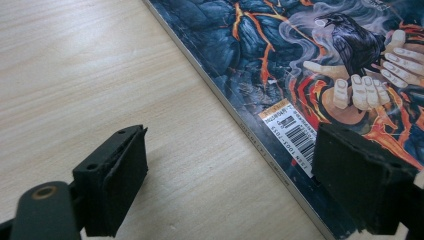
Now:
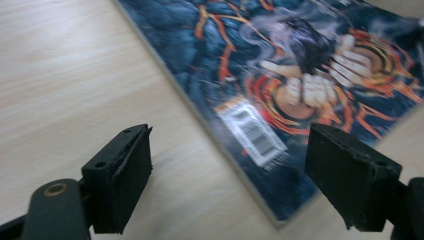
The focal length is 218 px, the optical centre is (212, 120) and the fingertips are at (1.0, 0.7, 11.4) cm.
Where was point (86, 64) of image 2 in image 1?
[121, 67]
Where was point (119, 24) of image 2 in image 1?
[152, 25]
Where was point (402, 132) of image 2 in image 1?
out of view
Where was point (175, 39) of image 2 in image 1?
[211, 40]
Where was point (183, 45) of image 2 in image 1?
[220, 46]
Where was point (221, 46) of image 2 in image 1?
[260, 46]
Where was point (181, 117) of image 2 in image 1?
[220, 122]
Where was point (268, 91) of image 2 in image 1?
[314, 94]
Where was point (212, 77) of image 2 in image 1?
[253, 80]
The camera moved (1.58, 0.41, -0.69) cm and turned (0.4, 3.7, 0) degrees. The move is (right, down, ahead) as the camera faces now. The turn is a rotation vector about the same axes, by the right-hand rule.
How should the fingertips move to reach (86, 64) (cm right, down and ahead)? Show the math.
Match in image 1: (121, 67)
Lens distortion: small, but the shift is too small to rely on once the turn is undone
Depth ≈ 13.8 cm
Right of the camera = (x - centre x) × depth / focal length = (86 - 212) × 13.8 / 218 = -8.0 cm
Down from the camera = (y - centre y) × depth / focal length = (64 - 120) × 13.8 / 218 = -3.5 cm
From the fingertips = (right, down, depth) - fingertips = (-8.0, -3.5, 13.8) - (1.0, 0.7, 11.4) = (-9.0, -4.2, 2.4) cm
Between the fingers? no
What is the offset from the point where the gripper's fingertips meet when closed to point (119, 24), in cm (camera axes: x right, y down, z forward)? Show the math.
Match in image 1: (152, 25)
Lens distortion: small
With the camera's turn undone = (152, 25) rotated by (-0.4, -3.7, 0) degrees = (137, 25)
Parallax in x = 137 - 119 = 18 px
Pixels from centre = 137 - 212 = -75 px
Depth = (focal length × move right - pixels from centre × move ahead) / parallax = (218 × 1.58 - (-75) × (-0.69)) / 18 = (344.44 - 51.75) / 18 = 292.69 / 18 = 16.3 cm
Right of the camera = (x - centre x) × depth / focal length = (119 - 212) × 16.3 / 218 = -7.0 cm
Down from the camera = (y - centre y) × depth / focal length = (24 - 120) × 16.3 / 218 = -7.2 cm
From the fingertips = (right, down, depth) - fingertips = (-7.0, -7.2, 16.3) - (1.0, 0.7, 11.4) = (-8.0, -7.9, 4.9) cm
Between the fingers? no
